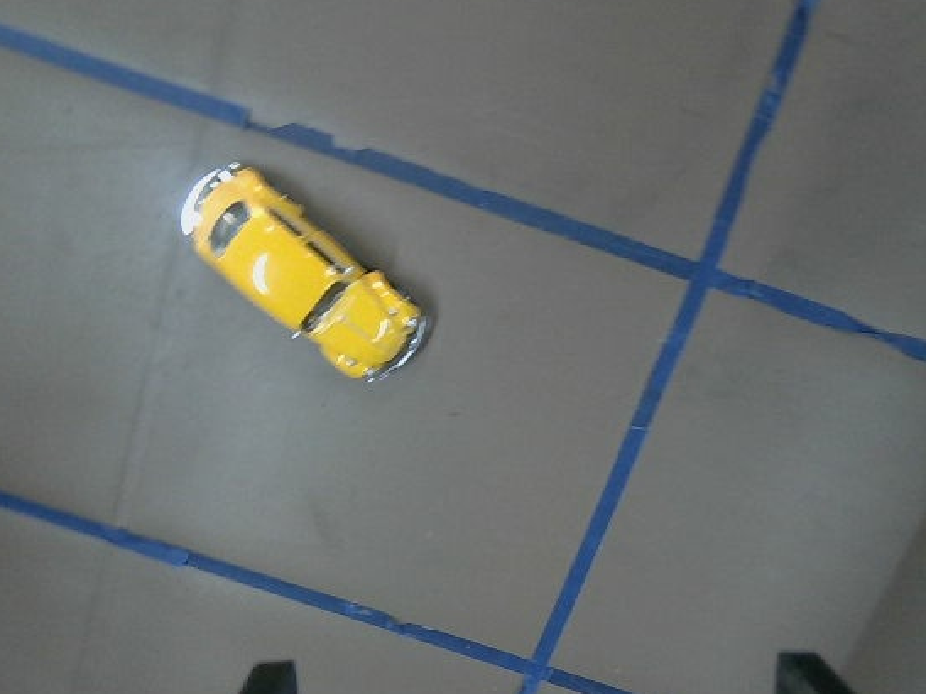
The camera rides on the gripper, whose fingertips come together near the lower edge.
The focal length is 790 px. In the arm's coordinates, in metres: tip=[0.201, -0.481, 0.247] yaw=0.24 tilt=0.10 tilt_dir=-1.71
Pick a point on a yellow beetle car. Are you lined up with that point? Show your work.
Yellow beetle car: pixel (250, 232)
Spot straight below the gripper: (514, 406)
Error right in the picture ≈ -0.118 m
Error up in the picture ≈ 0.092 m
Picture right, in the arm's axes = (cos(yaw), sin(yaw)) = (cos(0.24), sin(0.24)) = (0.971, 0.238)
Picture up, in the arm's axes = (-sin(yaw), cos(yaw)) = (-0.238, 0.971)
Move = error right × picture right + error up × picture up = -0.118 × (0.971, 0.238) + 0.092 × (-0.238, 0.971) = (-0.136, 0.061) m
New position = tip + move = (0.201, -0.481) + (-0.136, 0.061) = (0.065, -0.420) m
Distance to move = √((-0.136)² + 0.061²) = 0.149 m
Lined up (within 0.02 m)? 0.149 ≥ 0.02, so no
